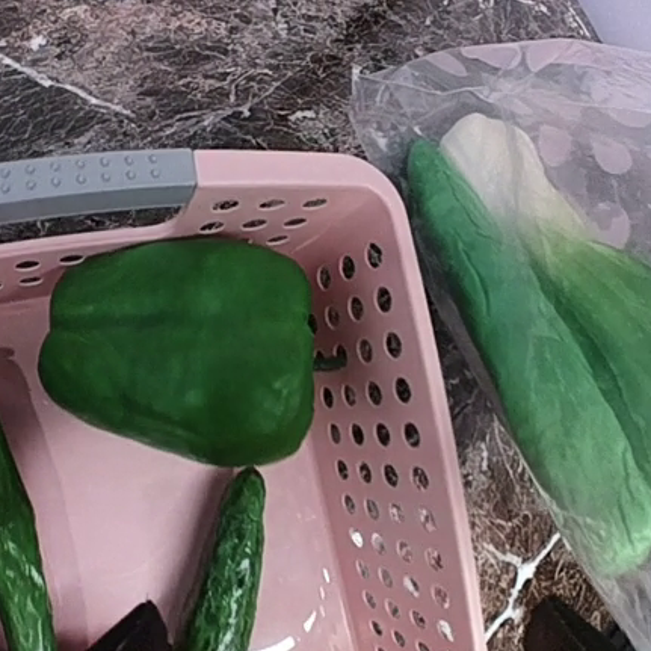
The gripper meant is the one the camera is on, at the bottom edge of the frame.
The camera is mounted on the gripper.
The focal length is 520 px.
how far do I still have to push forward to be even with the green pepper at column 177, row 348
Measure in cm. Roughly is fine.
~6 centimetres.

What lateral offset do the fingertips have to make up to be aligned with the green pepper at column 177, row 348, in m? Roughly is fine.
0.05 metres left.

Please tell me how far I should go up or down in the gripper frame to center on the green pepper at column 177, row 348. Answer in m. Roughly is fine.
0.03 metres up.

